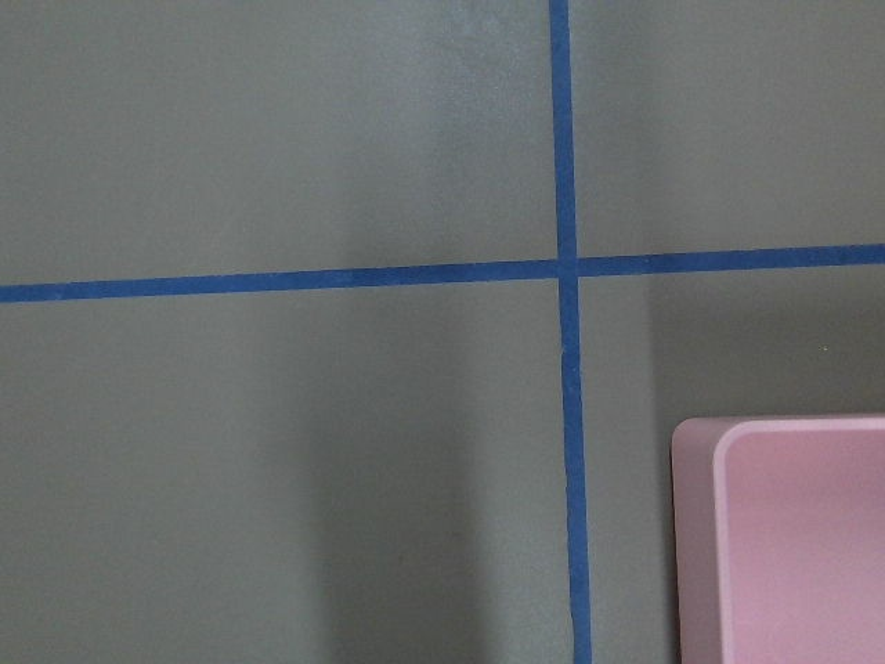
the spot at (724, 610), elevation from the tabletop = 4.0 inches
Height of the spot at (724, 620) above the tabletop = 4.0 inches
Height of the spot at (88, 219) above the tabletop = 0.0 inches
